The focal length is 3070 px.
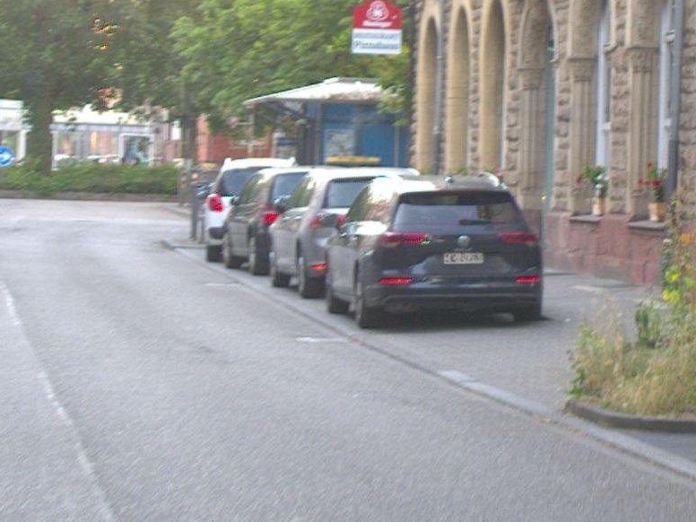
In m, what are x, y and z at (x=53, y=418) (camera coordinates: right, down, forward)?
(-1.65, 0.88, 17.24)

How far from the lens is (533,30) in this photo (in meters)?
44.4

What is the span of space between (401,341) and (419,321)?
231cm

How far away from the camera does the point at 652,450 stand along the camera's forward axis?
55.9ft

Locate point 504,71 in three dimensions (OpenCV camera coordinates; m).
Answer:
(2.29, -2.76, 45.14)

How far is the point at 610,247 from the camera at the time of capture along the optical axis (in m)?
37.2

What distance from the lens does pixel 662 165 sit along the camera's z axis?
3485cm

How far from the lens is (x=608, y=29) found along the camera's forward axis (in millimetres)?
37984

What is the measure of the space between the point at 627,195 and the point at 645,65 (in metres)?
2.01

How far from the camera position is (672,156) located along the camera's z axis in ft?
114

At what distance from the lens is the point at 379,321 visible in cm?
2966

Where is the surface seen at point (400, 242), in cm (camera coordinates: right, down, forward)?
(49, -17, 2861)

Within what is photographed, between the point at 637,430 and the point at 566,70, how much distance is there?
76.8 ft

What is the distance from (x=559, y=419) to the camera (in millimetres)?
19205

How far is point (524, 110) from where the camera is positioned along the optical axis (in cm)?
4457
